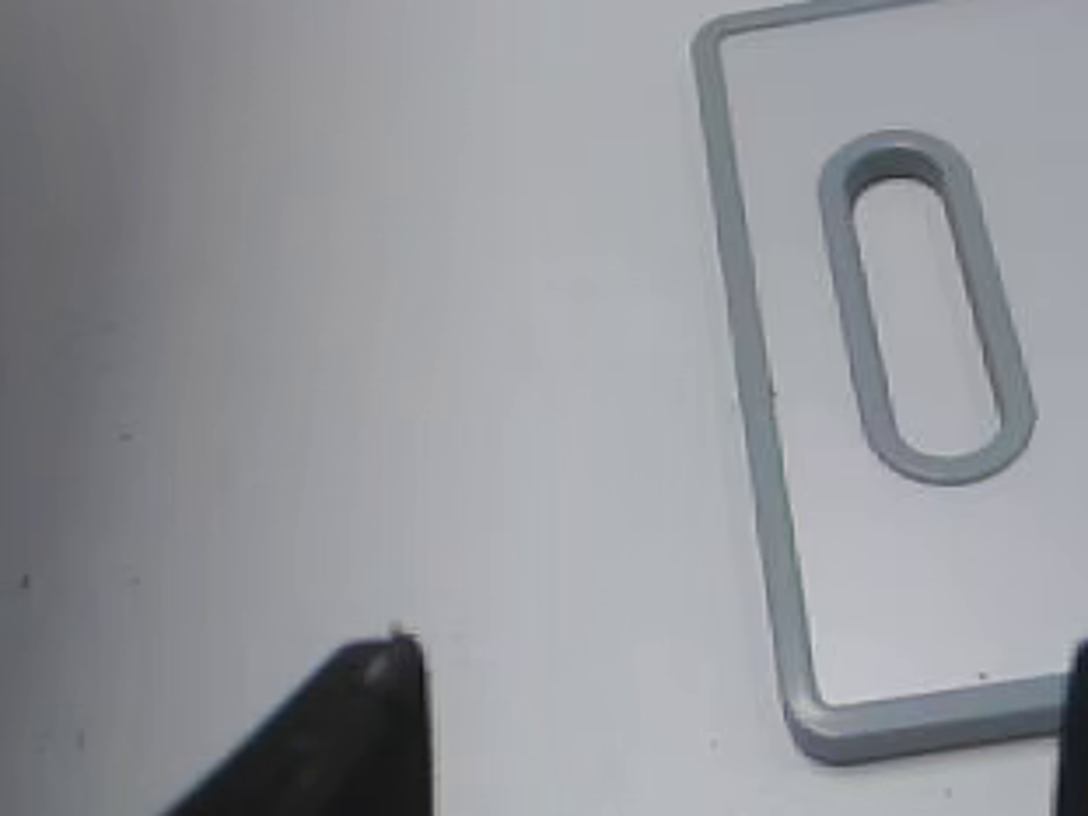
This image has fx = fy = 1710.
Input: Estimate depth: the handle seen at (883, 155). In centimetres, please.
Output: Estimated at 44.8 cm.
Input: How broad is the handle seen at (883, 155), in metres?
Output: Maybe 0.040 m.
